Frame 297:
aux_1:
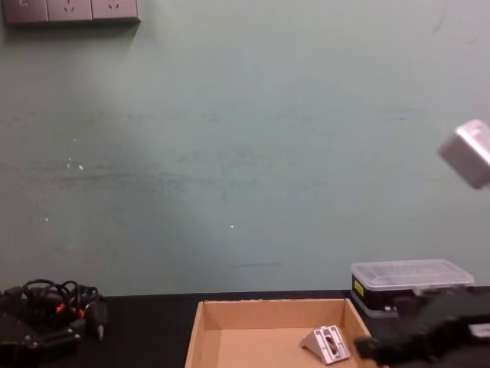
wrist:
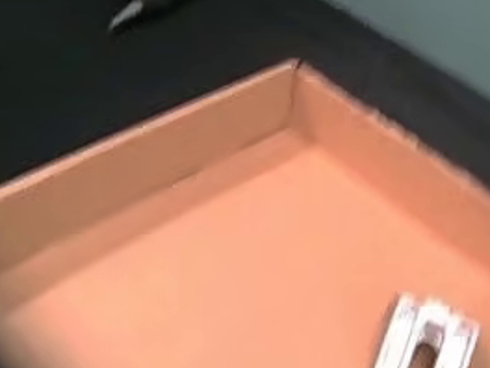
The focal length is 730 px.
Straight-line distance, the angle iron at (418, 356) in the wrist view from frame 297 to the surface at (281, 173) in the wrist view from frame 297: 0.132 meters.
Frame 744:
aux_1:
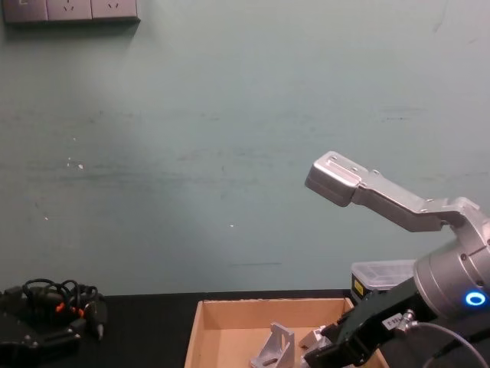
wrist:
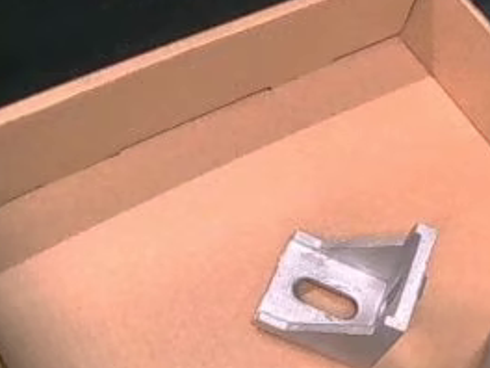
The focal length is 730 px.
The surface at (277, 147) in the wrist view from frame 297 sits 0.401 meters from the camera.
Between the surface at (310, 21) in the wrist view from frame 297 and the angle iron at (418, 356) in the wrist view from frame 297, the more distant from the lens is the surface at (310, 21) in the wrist view from frame 297.
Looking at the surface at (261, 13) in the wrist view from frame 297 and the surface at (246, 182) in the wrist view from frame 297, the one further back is the surface at (261, 13) in the wrist view from frame 297.
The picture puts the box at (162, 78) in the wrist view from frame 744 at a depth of 0.241 meters.
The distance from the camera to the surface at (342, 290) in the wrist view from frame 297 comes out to 0.328 meters.
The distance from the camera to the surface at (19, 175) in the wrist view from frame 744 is 0.237 meters.
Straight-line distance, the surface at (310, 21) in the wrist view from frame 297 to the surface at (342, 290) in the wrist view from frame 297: 0.237 meters.
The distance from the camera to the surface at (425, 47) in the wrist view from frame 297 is 0.835 meters.
